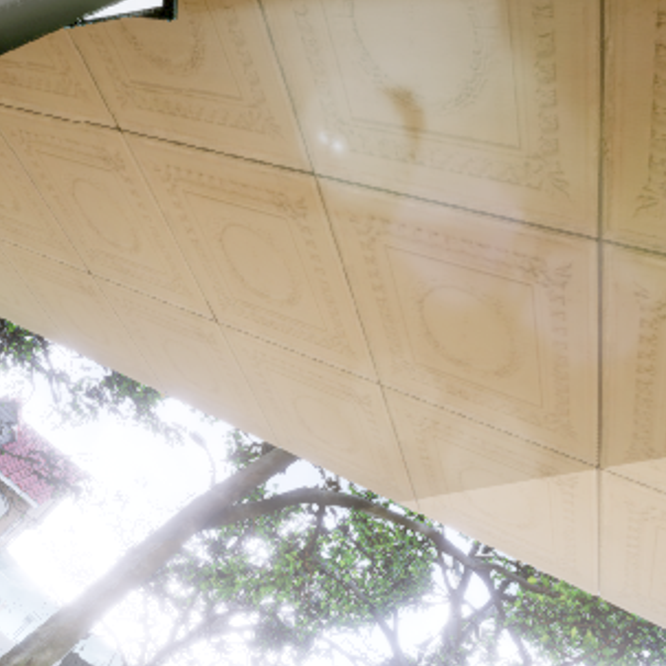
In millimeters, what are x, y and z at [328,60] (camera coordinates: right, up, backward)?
(5, 745, -2002)

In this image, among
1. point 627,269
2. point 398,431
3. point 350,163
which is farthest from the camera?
point 398,431

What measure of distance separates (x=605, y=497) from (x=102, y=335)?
11.2 ft

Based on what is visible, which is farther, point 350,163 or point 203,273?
point 203,273

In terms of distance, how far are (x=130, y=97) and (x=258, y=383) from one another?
1549 mm

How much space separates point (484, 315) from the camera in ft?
7.41

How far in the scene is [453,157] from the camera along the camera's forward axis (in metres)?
1.92

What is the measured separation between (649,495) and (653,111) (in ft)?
4.68

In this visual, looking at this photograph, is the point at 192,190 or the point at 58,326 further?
the point at 58,326

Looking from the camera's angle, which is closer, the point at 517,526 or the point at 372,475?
the point at 517,526

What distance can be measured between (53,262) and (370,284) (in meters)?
2.55

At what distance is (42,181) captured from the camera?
378cm

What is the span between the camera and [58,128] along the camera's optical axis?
331cm

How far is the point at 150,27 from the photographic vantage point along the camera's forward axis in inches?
95.7

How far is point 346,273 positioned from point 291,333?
25.4 inches

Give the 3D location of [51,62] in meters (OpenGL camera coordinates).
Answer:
(-1.02, 1.01, -2.98)

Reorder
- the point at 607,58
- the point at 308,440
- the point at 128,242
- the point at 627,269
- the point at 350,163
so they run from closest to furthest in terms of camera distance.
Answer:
the point at 607,58 < the point at 627,269 < the point at 350,163 < the point at 128,242 < the point at 308,440

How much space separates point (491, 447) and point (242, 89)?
1579 mm

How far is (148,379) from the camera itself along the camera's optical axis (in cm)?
486

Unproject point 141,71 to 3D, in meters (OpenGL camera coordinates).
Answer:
(-0.62, 0.89, -2.62)

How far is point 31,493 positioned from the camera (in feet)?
127

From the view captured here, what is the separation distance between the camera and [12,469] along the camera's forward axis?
39434 mm

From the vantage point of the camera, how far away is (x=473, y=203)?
1975 mm
